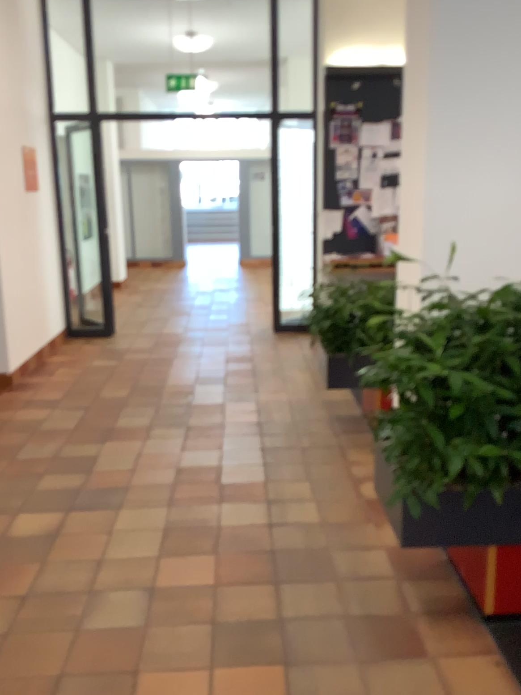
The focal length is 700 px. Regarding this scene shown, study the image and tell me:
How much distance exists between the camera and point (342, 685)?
2.30 metres

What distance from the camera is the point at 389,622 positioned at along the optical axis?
103 inches

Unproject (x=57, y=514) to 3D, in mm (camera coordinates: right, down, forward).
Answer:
(-1009, 831, 3520)

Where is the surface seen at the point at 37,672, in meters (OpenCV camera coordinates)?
(-0.75, 1.10, 2.41)

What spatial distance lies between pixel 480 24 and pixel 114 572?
9.46 ft

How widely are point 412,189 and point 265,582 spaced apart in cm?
188

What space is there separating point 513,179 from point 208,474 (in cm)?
222

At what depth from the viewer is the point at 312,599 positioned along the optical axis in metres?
2.78

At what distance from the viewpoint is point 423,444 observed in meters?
2.51

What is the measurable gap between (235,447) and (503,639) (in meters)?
2.10

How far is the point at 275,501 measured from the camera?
142 inches

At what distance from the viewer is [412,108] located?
320 cm

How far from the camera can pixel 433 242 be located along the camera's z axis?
329 cm

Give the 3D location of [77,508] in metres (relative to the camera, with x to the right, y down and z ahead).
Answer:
(-0.93, 0.81, 3.59)

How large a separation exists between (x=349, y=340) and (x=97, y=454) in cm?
171

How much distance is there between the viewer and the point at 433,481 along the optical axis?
8.04 feet

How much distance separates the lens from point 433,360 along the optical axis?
254 centimetres

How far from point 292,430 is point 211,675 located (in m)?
2.28
